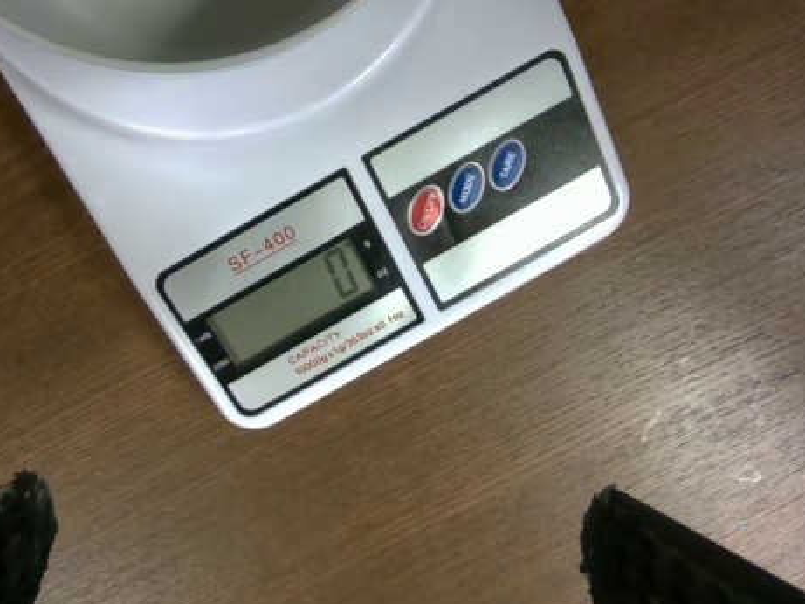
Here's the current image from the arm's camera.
Ignoring left-right and up-down, how far ahead of the fingers along the tool axis is the white scale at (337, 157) (centimetres)? Number only.
10.3
Ignoring left-right and up-down, how far ahead of the fingers along the tool axis is the display (centimetres)? Number only.
9.5
Distance and direction, both horizontal and vertical, from the gripper's aim to the white scale (centimetres)? Number only. Positive means left and up.
(-0.3, +4.0)
